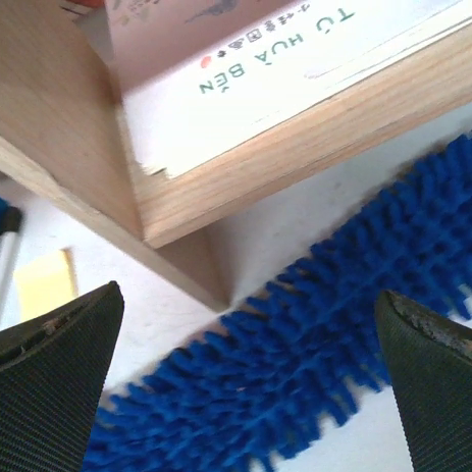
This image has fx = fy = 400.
the yellow note L/R of the jaws: left
the spiral notebook L/R of the jaws: left
the bookshelf L-R distance from jaws (centimeters; count right as positive): -8.8
gripper advance needed to reach the bookshelf (centimeters): 6.2
the spiral notebook z distance from camera (centimeters): 21.3
